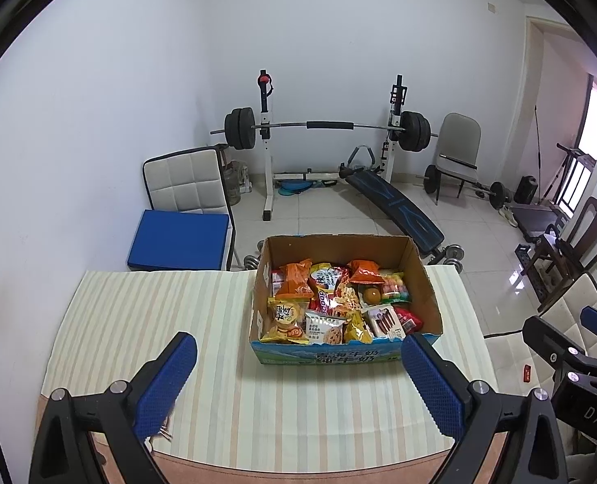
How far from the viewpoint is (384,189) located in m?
1.781

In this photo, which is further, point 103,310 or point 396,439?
point 103,310

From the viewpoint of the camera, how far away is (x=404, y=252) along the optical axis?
0.550 metres

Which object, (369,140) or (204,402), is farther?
(369,140)

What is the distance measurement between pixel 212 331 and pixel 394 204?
1.557 meters

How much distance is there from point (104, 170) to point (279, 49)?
142.9 cm

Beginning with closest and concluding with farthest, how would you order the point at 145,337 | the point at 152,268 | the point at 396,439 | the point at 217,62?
the point at 396,439
the point at 145,337
the point at 152,268
the point at 217,62

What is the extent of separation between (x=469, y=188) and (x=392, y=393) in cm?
258.6

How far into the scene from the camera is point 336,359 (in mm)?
411

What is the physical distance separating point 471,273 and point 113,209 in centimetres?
202.1

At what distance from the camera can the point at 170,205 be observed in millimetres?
1044

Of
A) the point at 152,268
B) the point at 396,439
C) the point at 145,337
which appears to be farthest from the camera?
the point at 152,268

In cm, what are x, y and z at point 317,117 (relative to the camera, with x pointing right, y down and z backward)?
(14.6, -95.6, -175.1)

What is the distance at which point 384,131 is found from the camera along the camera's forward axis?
1.792 metres

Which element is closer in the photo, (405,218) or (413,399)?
(413,399)

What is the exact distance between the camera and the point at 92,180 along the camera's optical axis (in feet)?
1.994

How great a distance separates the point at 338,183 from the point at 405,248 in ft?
5.565

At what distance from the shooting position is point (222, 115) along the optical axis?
5.609 ft

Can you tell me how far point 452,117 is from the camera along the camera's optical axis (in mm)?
1619

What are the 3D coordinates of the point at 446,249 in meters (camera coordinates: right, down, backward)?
(1.021, 0.034, -1.517)

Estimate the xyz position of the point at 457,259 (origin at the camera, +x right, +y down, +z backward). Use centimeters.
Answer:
(100.0, 9.0, -135.2)

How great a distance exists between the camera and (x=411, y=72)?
1.455 metres

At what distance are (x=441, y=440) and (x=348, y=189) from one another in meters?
1.969
